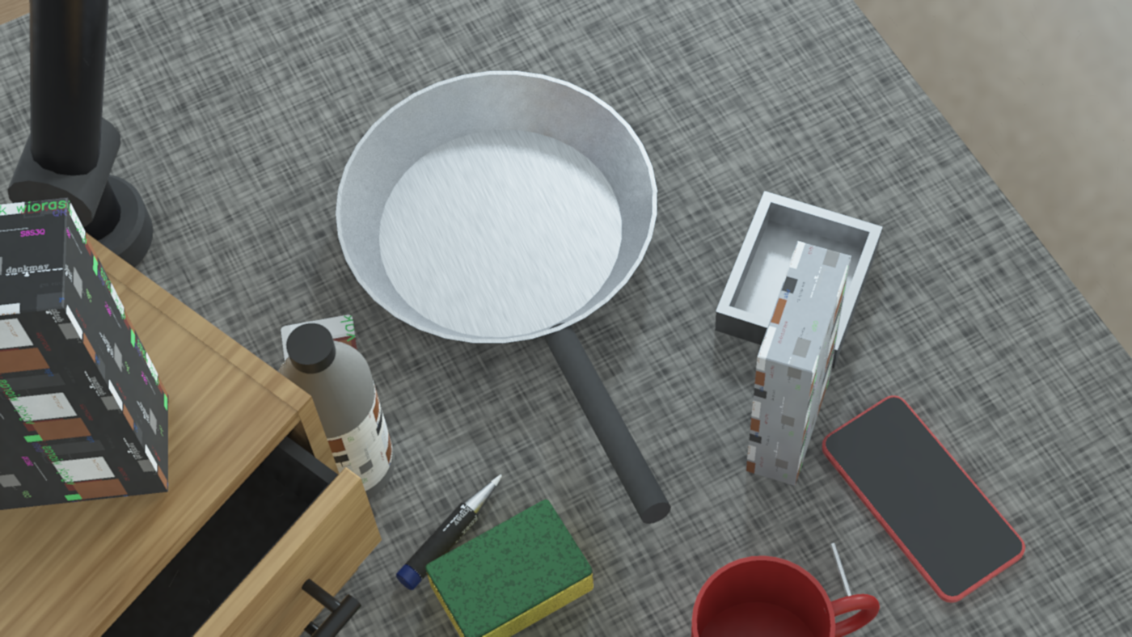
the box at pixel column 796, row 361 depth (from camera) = 1.18 metres
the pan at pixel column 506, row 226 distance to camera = 1.44 metres
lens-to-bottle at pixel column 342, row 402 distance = 1.22 metres
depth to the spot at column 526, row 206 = 1.45 metres
